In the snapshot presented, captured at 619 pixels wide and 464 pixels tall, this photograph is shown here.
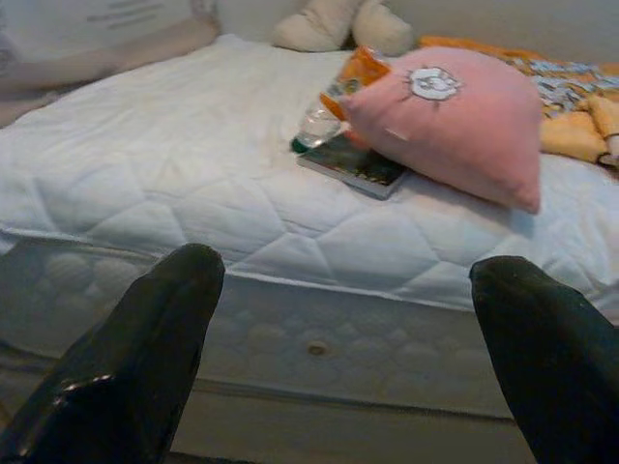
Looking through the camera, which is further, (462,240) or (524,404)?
(462,240)

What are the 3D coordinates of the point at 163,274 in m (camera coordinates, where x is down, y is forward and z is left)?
(0.008, 0.080, 0.030)

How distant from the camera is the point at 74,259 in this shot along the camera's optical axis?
1.697 feet

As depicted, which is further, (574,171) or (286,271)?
(574,171)

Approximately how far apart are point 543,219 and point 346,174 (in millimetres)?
258

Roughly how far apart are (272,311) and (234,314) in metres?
0.052

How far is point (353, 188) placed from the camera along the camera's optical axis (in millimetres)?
524

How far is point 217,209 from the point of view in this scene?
0.497 meters

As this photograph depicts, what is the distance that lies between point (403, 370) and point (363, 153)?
1.019 ft

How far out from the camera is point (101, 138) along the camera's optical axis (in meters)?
0.608

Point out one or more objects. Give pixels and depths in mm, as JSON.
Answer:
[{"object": "dark flat book", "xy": [357, 164], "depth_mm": 549}, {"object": "orange label", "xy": [329, 107], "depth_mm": 545}]

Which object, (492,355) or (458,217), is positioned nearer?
(492,355)

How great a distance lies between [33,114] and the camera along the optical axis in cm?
67.4

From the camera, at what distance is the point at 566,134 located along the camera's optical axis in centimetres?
64.2

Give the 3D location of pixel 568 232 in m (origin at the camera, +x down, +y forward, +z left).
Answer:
(-0.002, 0.494, -0.321)

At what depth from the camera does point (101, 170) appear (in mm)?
533

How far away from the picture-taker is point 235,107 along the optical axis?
761mm

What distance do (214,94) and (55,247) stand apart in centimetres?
46.2
